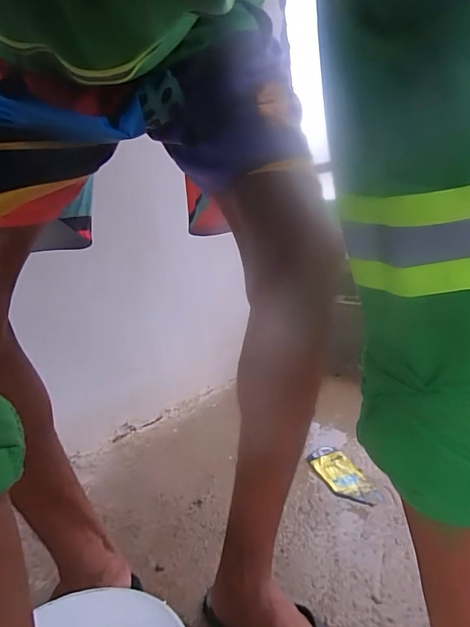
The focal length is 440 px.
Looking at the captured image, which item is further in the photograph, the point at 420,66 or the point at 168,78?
the point at 168,78

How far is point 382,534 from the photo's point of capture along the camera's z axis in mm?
683

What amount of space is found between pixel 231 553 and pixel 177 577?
0.161m

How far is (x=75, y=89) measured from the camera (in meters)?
0.479

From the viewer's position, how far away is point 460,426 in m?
0.213

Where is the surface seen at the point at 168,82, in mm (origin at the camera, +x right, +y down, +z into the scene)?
(-71, -246, 459)

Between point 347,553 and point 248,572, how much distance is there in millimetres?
228

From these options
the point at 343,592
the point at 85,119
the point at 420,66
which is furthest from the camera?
the point at 343,592

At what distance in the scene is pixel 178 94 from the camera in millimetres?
461

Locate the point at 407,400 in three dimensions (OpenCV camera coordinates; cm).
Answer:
(9.0, 4.5, 22.8)

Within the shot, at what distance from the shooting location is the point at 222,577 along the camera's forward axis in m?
0.546

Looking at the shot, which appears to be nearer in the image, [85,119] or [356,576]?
[85,119]

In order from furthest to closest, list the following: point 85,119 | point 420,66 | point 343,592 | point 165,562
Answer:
point 165,562, point 343,592, point 85,119, point 420,66

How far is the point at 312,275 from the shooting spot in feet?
1.542

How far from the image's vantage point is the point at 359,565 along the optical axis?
2.082 feet

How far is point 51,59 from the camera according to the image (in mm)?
463

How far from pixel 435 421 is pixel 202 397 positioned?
982 millimetres

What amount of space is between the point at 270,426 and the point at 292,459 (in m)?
0.043

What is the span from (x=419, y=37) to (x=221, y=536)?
0.715m

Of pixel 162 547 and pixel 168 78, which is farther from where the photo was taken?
pixel 162 547

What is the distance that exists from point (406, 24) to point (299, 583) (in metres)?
0.657

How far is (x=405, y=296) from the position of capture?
0.222m

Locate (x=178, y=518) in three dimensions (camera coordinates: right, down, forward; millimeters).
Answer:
(-93, 339, 751)
